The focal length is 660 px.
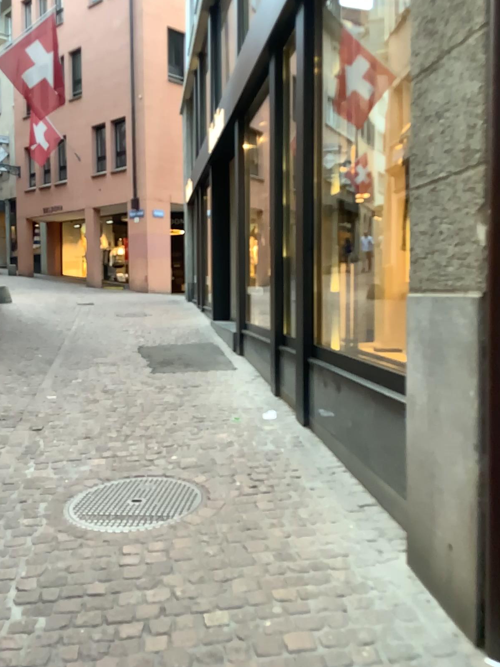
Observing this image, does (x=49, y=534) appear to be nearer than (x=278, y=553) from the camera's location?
No

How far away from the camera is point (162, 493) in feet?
11.7

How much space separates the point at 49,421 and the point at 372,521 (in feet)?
8.95

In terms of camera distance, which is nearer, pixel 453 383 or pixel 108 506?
pixel 453 383

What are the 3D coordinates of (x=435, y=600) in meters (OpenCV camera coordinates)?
(0.67, 0.97, 2.45)

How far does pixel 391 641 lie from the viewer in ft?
7.26

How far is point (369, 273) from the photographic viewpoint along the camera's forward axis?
4969 millimetres

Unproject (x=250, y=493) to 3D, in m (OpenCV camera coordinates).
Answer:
(0.00, 0.85, 3.53)

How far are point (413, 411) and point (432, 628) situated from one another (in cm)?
77

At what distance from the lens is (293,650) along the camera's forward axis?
7.13 feet

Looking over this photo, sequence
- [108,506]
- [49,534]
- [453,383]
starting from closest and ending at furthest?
[453,383] < [49,534] < [108,506]

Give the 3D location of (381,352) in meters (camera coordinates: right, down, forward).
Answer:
(0.97, 0.14, 4.88)

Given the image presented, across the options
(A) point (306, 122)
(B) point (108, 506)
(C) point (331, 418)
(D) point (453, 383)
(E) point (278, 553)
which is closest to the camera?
(D) point (453, 383)

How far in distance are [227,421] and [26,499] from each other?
180 centimetres

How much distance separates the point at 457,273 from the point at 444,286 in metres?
0.10

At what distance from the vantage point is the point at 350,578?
8.61 feet

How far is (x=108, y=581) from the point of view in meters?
2.64

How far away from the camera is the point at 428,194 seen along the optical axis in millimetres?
2402

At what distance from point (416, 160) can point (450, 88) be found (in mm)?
296

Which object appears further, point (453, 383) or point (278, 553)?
point (278, 553)

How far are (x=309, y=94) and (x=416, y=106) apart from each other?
96.5 inches

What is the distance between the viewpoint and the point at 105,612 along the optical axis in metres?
2.42

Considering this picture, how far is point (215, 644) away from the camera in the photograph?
7.28ft
